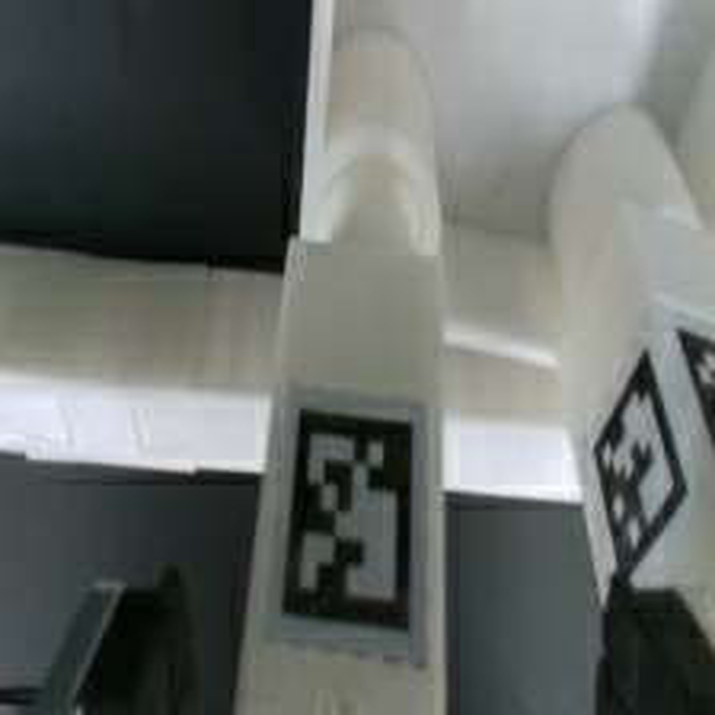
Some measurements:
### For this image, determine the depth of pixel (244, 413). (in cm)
14.3cm

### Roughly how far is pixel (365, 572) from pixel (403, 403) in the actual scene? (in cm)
1.9cm

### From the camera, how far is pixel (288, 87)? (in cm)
13.4cm

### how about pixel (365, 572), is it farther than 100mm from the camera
no

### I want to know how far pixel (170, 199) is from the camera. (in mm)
149mm

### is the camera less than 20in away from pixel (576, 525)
yes

